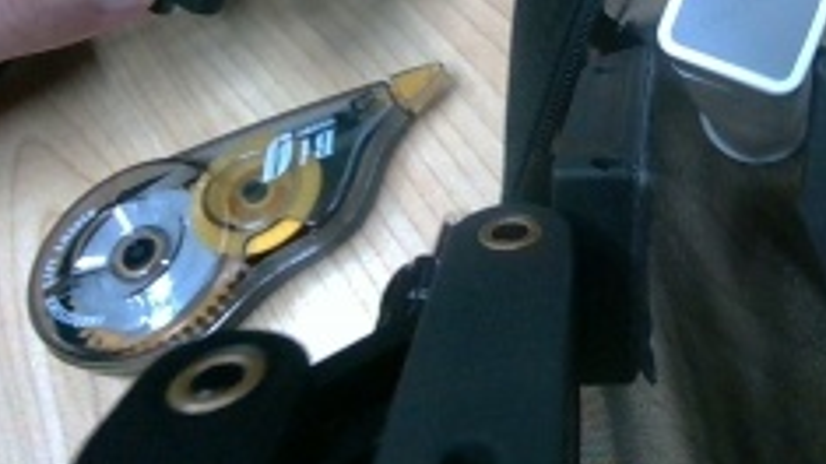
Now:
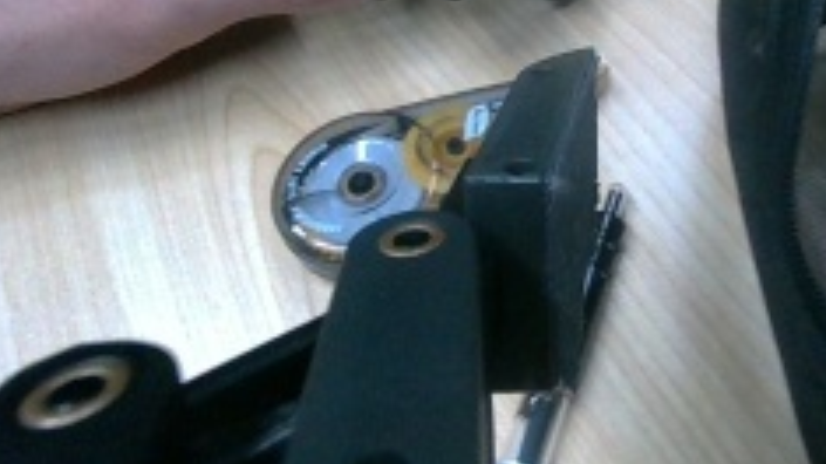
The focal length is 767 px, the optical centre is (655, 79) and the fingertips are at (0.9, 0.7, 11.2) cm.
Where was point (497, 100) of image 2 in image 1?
[306, 125]
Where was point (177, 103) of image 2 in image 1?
out of view
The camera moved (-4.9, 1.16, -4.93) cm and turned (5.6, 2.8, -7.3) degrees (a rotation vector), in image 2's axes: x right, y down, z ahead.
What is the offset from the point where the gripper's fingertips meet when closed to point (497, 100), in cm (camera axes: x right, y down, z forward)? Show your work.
Same point in image 1: (306, 125)
Lens distortion: small
With the camera's turn undone = (306, 125) rotated by (-5.6, -2.8, 7.3) degrees = (249, 154)
Shift in x = 249 − 497 = -248 px
Pixels from centre = 249 − 655 = -406 px
Depth = (focal length × move right − pixels from centre × move ahead) / shift = (767 × (-4.9) − (-406) × (-4.93)) / (-248) = (-3758.3 − 2001.58) / (-248) = -5759.88 / (-248) = 23.2 cm
Right of the camera = (x − centre x) × depth / focal length = (497 − 655) × 23.2 / 767 = -4.8 cm
Down from the camera = (y − centre y) × depth / focal length = (100 − 79) × 23.2 / 767 = 0.6 cm
Offset = (right, down, depth) − fingertips = (-4.8, 0.6, 23.2) − (0.9, 0.7, 11.2) = (-5.7, -0.1, 12.0) cm
Is that point where the fingertips would close? no
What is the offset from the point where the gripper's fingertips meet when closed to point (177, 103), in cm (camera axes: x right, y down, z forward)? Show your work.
Same point in image 1: out of view, so can't triangulate
Depth ≈ 24.5 cm
Right of the camera = (x − centre x) × depth / focal length = (177 − 655) × 24.5 / 767 = -15.3 cm
Down from the camera = (y − centre y) × depth / focal length = (103 − 79) × 24.5 / 767 = 0.8 cm
Offset = (right, down, depth) − fingertips = (-15.3, 0.8, 24.5) − (0.9, 0.7, 11.2) = (-16.2, 0.1, 13.3) cm
Is that point where the fingertips would close? no
